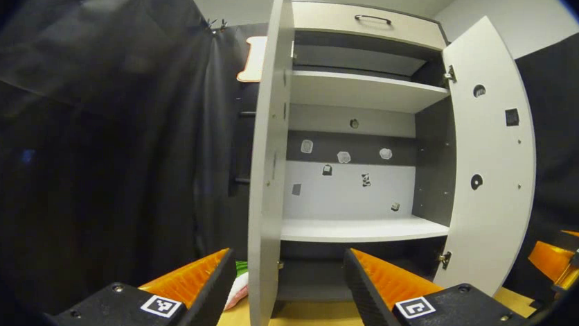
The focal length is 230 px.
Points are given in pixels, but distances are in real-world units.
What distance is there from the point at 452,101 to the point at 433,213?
395mm

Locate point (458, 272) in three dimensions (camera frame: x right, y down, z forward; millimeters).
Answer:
(418, 315, 363)

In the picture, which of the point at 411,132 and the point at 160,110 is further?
the point at 411,132

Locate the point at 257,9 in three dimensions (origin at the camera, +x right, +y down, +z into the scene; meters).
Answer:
(-0.297, -1.562, 1.529)

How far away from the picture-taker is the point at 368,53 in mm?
616

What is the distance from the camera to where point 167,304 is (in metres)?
0.064

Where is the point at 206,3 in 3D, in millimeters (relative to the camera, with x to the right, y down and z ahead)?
(-819, -1744, 1495)

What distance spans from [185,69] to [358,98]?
70.9 cm

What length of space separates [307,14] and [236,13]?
151.6cm

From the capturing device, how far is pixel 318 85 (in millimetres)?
586

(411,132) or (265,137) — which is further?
(411,132)

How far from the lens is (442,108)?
1.792 ft

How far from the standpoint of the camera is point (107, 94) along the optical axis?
38.5 centimetres

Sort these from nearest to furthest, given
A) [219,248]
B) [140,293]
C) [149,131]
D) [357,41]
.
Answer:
1. [140,293]
2. [357,41]
3. [149,131]
4. [219,248]

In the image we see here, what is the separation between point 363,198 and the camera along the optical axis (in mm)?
773

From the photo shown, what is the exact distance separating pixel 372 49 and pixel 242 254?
1.069m

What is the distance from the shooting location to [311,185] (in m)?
0.789

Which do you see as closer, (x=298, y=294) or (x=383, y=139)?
(x=298, y=294)

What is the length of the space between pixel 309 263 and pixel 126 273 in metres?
0.631

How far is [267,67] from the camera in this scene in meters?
0.251

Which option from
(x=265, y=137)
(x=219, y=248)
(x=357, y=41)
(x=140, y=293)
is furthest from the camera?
(x=219, y=248)

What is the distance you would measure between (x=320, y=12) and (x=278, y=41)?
40.2 cm

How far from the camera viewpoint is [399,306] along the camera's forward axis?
6.5cm
